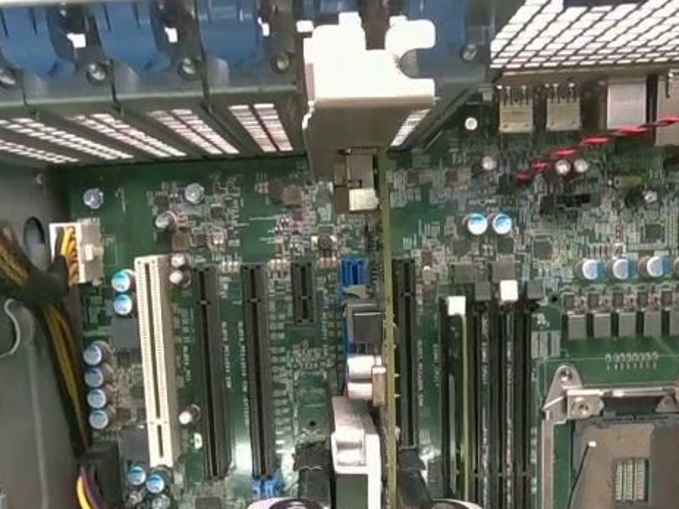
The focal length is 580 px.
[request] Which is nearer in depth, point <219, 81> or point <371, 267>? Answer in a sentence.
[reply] Point <219, 81> is nearer.
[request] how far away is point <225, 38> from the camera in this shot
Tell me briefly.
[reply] About 11.6 cm from the camera.
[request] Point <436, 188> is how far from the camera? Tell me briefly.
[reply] About 23.9 cm from the camera.
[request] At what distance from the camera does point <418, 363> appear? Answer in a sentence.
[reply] It's roughly 24.1 cm from the lens.
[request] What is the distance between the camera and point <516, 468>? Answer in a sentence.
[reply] The depth is 24.0 cm.
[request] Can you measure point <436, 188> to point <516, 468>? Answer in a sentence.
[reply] That's roughly 12.3 cm.
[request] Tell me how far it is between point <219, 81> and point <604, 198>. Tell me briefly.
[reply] About 17.6 cm, straight-line.
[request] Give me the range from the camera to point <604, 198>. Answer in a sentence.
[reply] I'd say 24.0 cm.
